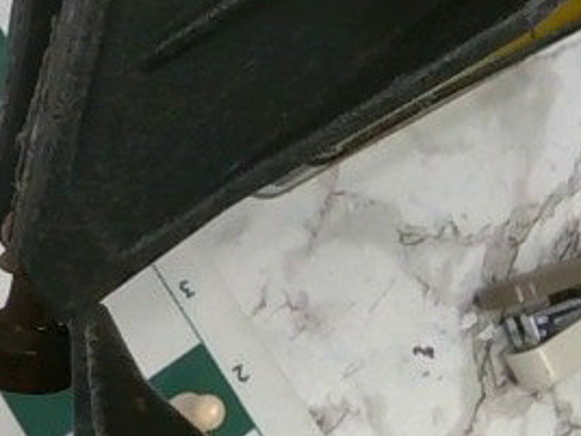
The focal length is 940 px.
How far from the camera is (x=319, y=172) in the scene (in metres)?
0.391

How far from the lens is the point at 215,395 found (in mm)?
347

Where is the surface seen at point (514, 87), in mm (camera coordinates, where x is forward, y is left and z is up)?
(454, -97, 59)

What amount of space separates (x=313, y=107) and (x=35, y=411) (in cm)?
22.2

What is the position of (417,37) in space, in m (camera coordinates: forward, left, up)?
(0.134, -0.016, 0.025)

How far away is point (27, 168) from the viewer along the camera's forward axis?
4.83 inches

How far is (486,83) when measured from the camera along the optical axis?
448 millimetres

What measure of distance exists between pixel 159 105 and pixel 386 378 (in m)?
0.279

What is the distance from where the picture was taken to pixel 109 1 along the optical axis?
0.380 feet

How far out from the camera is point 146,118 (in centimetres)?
12.3

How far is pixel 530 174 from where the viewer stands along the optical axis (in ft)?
1.459

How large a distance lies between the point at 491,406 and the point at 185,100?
30.7cm

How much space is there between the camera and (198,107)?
126 millimetres

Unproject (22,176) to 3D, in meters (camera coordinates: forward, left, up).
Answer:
(0.123, 0.036, 0.006)

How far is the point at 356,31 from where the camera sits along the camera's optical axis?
13.4 cm
